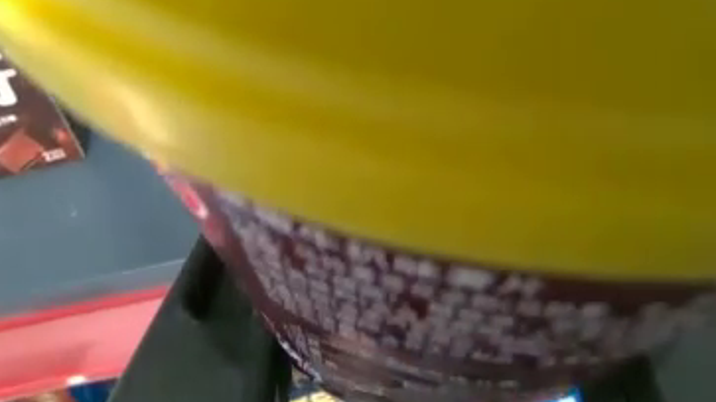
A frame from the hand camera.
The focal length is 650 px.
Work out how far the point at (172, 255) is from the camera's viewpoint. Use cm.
30.0 cm.

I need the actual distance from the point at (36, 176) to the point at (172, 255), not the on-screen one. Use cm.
9.7 cm.

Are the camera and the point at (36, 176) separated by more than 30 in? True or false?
False.

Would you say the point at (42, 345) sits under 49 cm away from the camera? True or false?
True.

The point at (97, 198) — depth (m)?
0.325 m.

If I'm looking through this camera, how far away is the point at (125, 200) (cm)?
32.3 cm.

